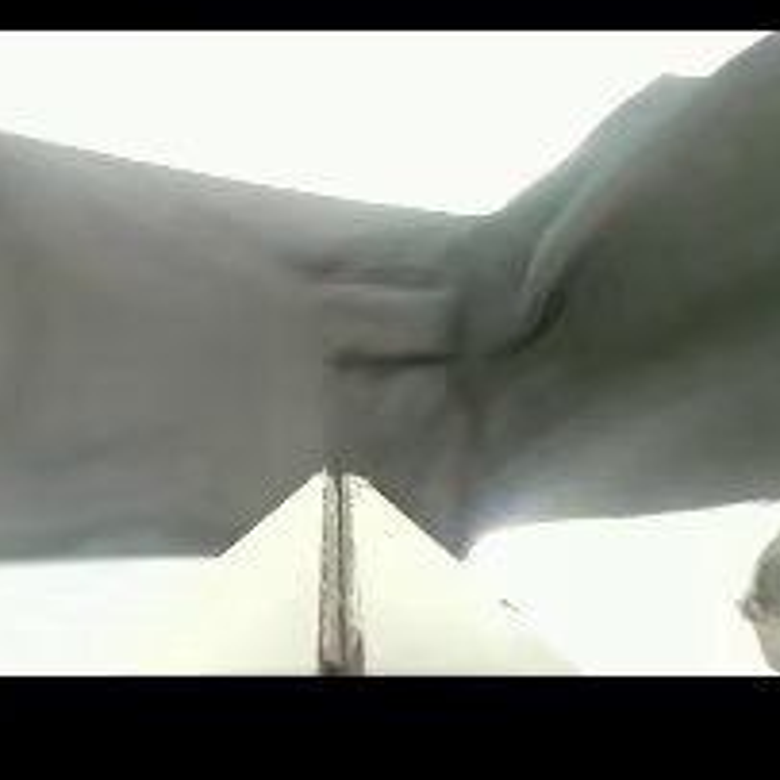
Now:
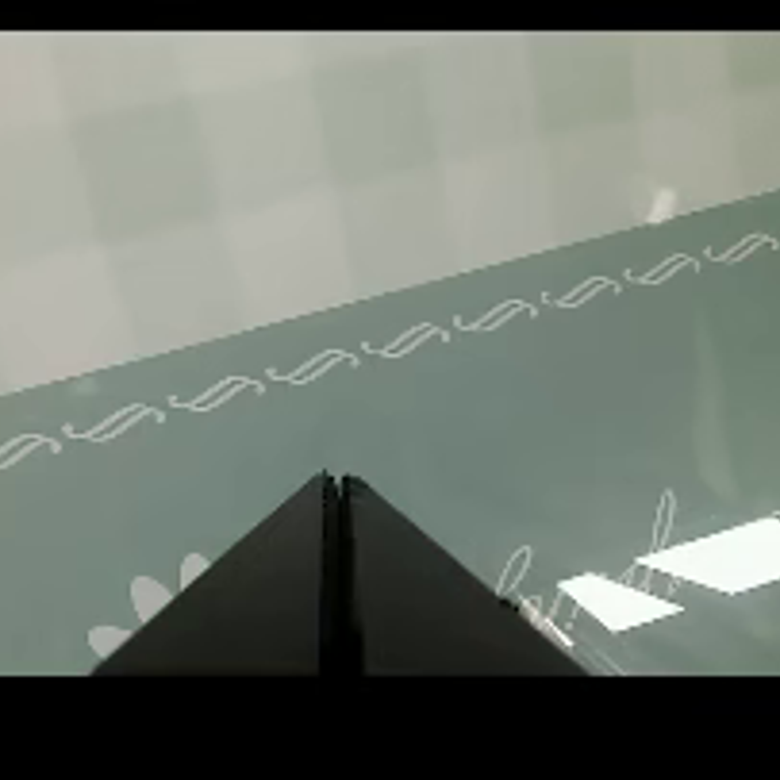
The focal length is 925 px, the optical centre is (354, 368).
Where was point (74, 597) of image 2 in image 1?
out of view
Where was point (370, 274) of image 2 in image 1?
out of view
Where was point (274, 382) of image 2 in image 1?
out of view
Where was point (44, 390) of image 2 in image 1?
out of view
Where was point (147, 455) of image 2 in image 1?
out of view
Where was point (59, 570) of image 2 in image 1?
out of view
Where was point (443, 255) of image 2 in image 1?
out of view
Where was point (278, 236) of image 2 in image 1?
out of view
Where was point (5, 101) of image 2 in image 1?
out of view
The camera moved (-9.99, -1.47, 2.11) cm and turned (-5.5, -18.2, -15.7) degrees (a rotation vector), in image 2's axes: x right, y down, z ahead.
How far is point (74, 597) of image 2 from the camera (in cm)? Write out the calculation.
Same point in image 1: out of view, so can't triangulate
Estimated depth ≈ 31.7 cm
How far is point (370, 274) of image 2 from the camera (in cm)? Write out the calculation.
Same point in image 1: out of view, so can't triangulate
Estimated depth ≈ 32.6 cm
